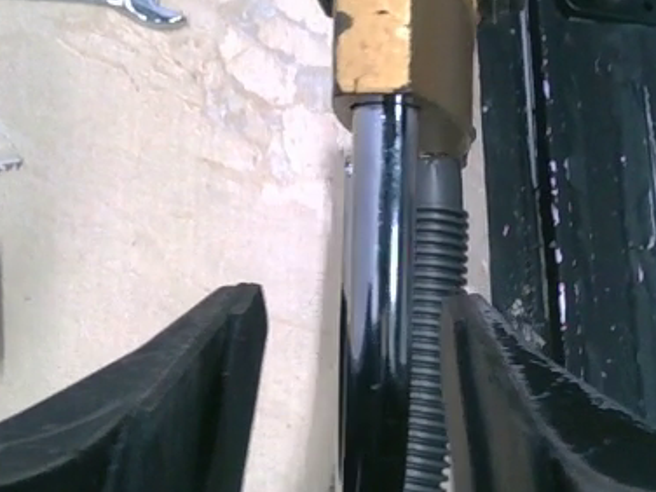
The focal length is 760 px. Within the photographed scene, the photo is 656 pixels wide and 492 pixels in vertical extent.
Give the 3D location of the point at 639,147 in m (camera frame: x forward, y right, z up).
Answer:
(0.395, 0.170, 0.053)

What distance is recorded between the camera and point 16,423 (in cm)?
8.6

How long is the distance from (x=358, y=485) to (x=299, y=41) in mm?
302

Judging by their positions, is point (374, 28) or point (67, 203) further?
point (67, 203)

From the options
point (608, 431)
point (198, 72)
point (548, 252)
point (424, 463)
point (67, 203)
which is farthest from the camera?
point (548, 252)

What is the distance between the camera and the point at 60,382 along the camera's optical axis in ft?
1.02

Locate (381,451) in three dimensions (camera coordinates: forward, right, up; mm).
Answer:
(89, 6, -23)

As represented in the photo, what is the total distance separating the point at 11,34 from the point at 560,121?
26.9 cm

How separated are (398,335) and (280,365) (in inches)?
9.81

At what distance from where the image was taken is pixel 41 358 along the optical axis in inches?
12.19

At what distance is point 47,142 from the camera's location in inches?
12.80

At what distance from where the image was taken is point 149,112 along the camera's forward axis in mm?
338

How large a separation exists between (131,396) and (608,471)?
54 mm

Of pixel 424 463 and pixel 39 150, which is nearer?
pixel 424 463

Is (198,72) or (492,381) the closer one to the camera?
(492,381)

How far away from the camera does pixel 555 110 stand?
390mm

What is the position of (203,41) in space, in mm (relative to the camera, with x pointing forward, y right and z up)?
(351, -58, 96)

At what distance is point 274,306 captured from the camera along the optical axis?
0.34 m

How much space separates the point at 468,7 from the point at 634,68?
1.133ft

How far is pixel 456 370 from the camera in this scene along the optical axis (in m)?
0.12

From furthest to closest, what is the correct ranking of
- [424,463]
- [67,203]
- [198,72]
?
[198,72] → [67,203] → [424,463]

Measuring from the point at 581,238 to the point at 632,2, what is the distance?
14.5cm

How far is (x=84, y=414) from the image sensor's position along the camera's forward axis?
0.286 feet
